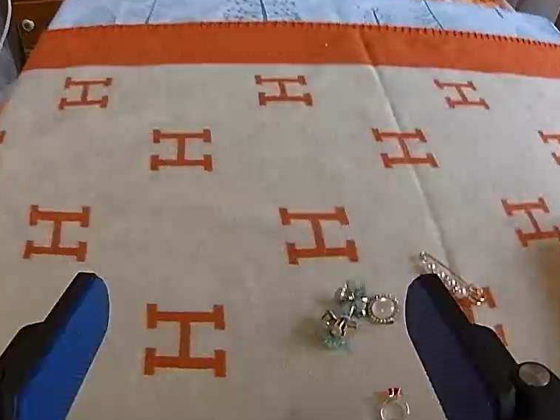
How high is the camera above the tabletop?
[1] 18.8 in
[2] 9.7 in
[2] 9.7 in
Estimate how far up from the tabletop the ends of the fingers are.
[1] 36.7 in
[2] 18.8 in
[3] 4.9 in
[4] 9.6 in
[3] 4.9 in
